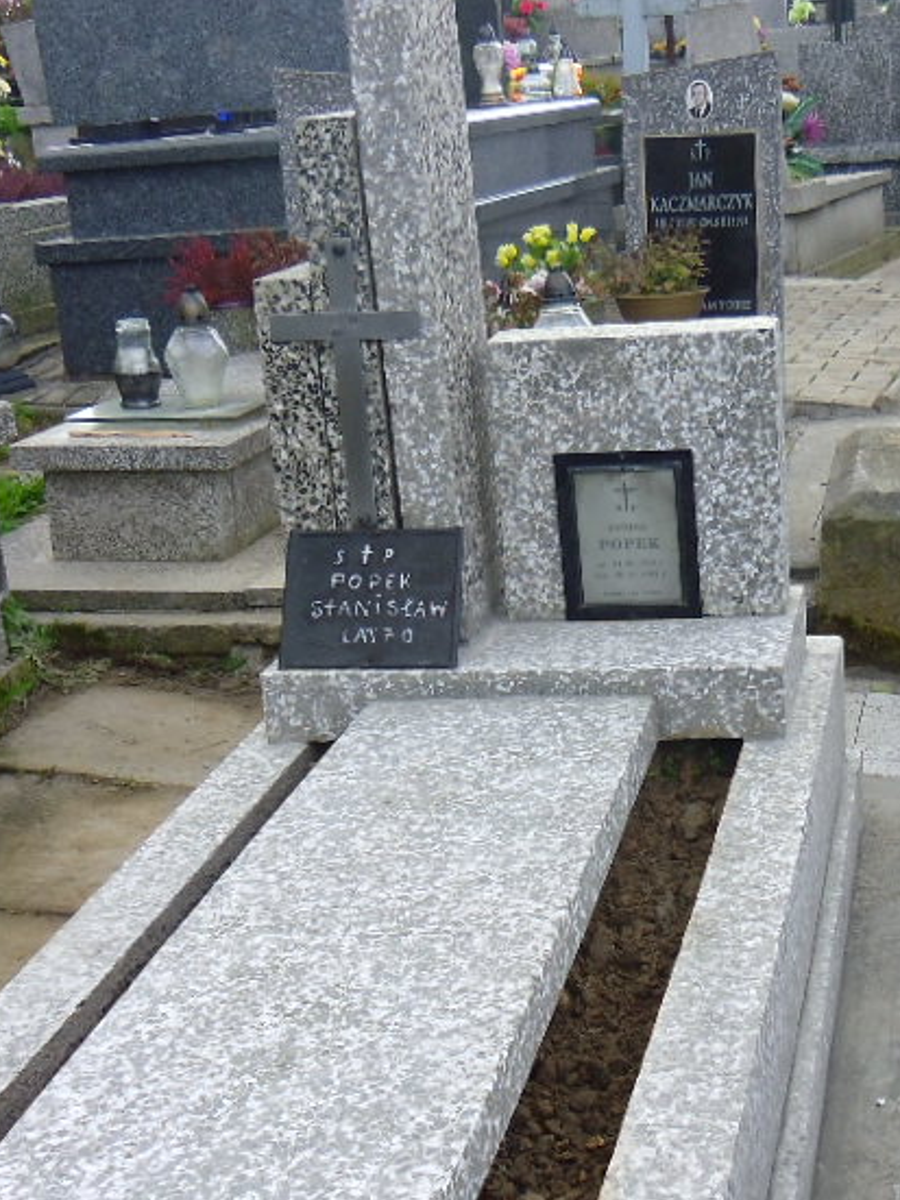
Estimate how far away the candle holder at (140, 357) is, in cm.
487.8
